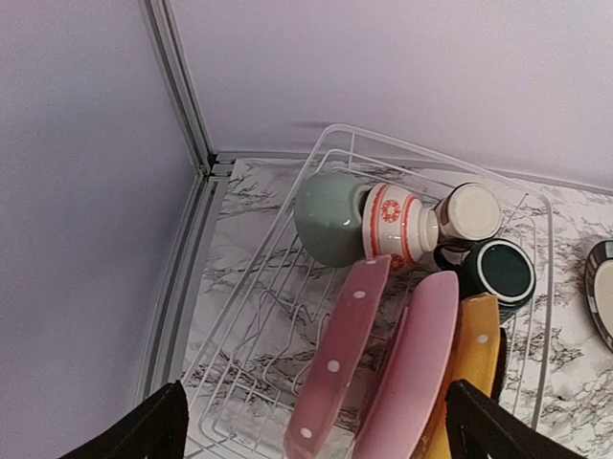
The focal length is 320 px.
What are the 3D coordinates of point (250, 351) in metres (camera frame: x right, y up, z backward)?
(-0.073, -0.137, -0.363)

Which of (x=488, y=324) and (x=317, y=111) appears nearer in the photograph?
(x=488, y=324)

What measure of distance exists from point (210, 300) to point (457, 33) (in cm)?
47.7

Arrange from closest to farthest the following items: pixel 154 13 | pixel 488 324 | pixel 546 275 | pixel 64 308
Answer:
pixel 488 324 → pixel 64 308 → pixel 154 13 → pixel 546 275

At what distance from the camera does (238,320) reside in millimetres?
384

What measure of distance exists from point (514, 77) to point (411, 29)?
174mm

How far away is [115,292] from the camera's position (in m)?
0.34

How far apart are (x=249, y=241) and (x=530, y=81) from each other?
48.0 cm

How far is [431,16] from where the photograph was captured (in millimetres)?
323

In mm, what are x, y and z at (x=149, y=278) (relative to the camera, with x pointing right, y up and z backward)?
(-235, -61, -426)

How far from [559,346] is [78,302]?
60.3 cm

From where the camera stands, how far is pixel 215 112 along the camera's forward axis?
48.6 cm

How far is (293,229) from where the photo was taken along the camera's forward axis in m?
0.45

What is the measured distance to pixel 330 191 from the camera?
353 mm

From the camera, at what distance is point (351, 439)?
1.006ft

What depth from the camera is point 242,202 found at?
479mm

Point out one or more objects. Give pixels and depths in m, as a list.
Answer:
- mug (503, 271): 0.287 m
- bowl (330, 215): 0.346 m
